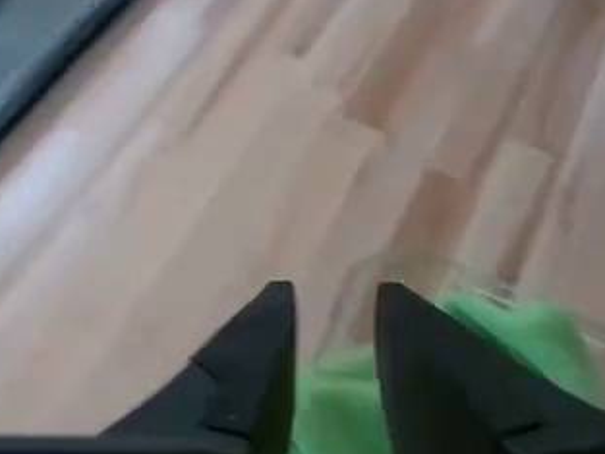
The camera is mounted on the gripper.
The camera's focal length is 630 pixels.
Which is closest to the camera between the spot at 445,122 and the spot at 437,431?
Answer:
the spot at 437,431
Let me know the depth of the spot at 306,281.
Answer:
42.3 centimetres
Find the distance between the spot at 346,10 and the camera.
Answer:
56.0 centimetres
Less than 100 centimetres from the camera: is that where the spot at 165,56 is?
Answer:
yes
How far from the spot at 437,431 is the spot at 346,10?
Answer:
53.2 centimetres
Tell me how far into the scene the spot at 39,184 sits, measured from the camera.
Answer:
48.2 centimetres
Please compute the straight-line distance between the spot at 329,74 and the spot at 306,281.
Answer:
19.2 centimetres
